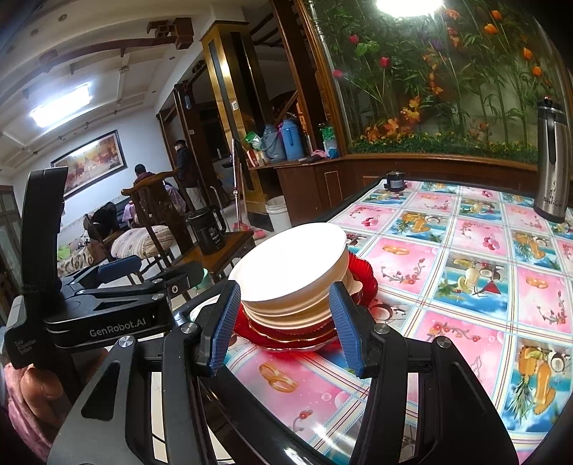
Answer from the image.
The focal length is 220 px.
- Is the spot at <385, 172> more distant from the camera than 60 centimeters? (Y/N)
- Y
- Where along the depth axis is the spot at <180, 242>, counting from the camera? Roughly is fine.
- Looks like 124 centimeters.
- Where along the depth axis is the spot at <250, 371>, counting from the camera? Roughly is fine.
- Somewhere near 22 centimeters.
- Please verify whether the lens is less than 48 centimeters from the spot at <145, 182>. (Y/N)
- N
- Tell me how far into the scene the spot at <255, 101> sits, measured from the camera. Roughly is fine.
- That's 207 centimeters.
